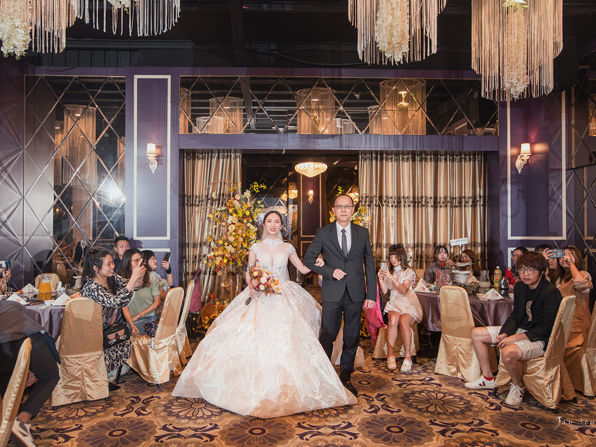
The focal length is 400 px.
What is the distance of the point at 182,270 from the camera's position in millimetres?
6188

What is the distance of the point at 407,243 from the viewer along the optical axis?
21.2ft

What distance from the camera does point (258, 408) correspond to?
9.60 feet

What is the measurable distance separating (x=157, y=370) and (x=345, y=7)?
16.0 ft

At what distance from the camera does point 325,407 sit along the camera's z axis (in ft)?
10.2

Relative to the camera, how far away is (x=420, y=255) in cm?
647

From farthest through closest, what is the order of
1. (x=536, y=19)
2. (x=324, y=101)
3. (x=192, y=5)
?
(x=324, y=101), (x=192, y=5), (x=536, y=19)

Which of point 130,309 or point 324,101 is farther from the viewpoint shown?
point 324,101

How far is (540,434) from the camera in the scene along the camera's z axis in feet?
9.08

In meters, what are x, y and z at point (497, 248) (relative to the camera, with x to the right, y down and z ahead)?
(3.01, 0.37, 6.10)

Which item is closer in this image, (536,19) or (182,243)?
(536,19)

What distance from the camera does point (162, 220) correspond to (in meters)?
5.85

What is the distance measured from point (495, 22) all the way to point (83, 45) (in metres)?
5.55

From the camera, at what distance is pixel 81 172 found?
19.7ft

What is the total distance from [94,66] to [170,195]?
7.48 ft

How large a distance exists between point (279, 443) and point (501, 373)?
2001 mm

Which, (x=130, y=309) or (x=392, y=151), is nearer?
(x=130, y=309)

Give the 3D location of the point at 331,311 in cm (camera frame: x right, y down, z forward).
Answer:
(28, 76, 347)

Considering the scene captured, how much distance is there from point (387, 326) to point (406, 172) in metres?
2.94

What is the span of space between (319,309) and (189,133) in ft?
11.9

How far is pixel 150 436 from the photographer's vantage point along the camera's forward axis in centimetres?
274

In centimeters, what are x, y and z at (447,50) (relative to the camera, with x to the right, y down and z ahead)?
(229, -264, 619)

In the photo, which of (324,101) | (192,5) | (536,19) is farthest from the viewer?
(324,101)
